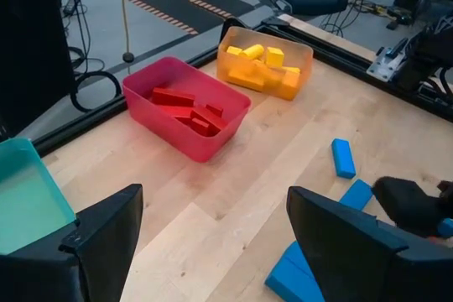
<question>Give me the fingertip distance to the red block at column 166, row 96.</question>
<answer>roughly 40.2 cm</answer>
